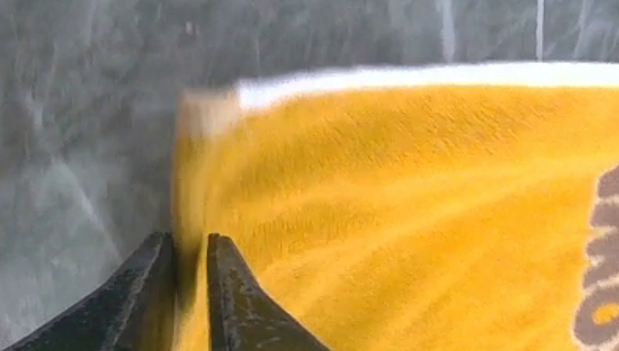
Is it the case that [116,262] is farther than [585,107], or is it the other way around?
[585,107]

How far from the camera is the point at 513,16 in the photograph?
23.5 cm

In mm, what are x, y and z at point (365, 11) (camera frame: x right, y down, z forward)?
(16, -49, 207)

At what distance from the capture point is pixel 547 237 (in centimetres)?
27.4

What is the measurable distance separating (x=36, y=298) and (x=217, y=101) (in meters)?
0.074

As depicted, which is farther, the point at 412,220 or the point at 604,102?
the point at 604,102

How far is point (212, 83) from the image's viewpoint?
188 millimetres

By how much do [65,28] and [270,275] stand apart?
3.82 inches

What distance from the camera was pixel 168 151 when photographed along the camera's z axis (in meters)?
0.187

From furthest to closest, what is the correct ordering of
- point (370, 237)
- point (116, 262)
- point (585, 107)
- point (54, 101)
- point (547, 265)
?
point (547, 265), point (585, 107), point (370, 237), point (116, 262), point (54, 101)

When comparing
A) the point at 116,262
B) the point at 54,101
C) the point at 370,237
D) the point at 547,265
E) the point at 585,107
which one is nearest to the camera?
the point at 54,101

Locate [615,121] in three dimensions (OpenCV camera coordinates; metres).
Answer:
(0.111, -0.020, 0.264)

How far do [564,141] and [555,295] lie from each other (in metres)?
0.069

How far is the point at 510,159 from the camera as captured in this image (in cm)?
24.3

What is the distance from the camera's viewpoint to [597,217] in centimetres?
28.2

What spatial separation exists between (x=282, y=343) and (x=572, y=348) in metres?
0.250

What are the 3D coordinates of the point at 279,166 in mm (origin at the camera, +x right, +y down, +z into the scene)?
(-10, -3, 202)

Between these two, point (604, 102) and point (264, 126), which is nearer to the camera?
point (264, 126)

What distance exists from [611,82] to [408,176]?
90 millimetres

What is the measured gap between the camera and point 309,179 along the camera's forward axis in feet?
0.684

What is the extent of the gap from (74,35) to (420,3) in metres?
0.107

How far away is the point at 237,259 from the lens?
0.124m

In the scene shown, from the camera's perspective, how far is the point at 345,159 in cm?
21.2
